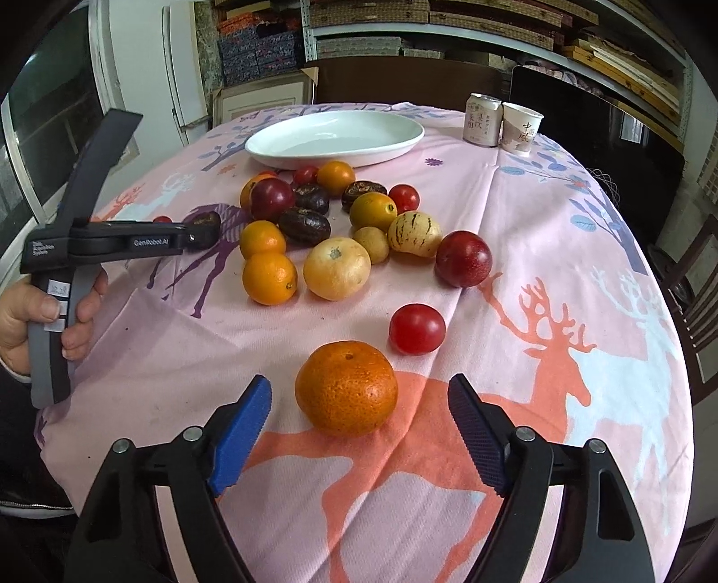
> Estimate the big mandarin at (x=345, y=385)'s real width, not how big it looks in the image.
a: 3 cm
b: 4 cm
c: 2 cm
b
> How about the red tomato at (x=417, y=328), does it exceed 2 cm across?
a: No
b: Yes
b
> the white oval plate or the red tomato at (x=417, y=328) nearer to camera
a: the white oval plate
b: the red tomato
b
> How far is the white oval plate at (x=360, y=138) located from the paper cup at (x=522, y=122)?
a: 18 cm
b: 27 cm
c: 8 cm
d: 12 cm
b
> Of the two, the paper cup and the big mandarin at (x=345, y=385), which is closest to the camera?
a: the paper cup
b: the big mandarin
b
